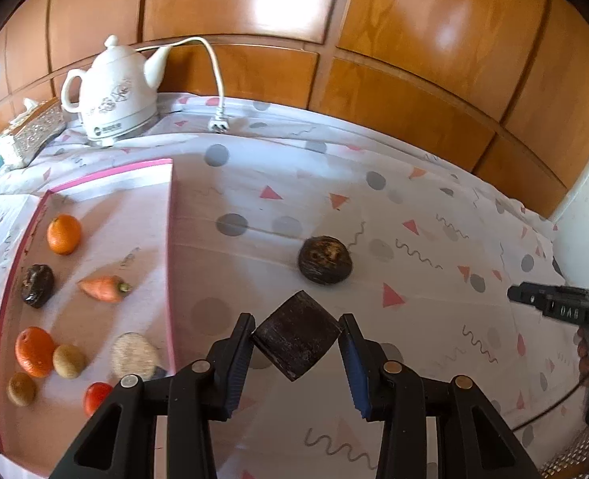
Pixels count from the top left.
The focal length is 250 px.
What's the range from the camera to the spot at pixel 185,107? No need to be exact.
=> roughly 39 centimetres
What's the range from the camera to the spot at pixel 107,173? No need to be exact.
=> roughly 22 centimetres
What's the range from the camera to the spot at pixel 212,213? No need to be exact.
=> roughly 24 centimetres
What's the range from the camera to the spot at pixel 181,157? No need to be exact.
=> roughly 28 centimetres
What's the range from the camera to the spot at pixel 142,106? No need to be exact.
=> roughly 31 centimetres
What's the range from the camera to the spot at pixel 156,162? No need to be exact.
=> roughly 24 centimetres
